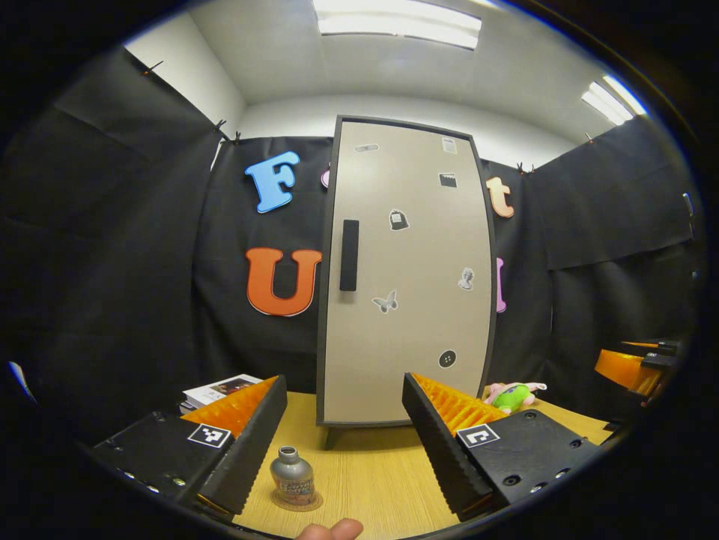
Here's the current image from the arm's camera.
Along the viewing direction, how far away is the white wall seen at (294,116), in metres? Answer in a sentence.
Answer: The white wall seen at (294,116) lies at roughly 1.558 m from the camera.
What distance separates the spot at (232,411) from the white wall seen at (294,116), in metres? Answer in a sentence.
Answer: The spot at (232,411) and the white wall seen at (294,116) sit about 2.171 m from each other.
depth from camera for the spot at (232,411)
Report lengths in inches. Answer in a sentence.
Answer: The spot at (232,411) is at a depth of 3.6 in.
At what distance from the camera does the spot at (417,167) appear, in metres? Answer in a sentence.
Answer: In camera coordinates, the spot at (417,167) has a depth of 0.509 m.
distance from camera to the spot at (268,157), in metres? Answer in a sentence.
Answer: In camera coordinates, the spot at (268,157) has a depth of 1.027 m.
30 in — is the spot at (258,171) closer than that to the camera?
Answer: No
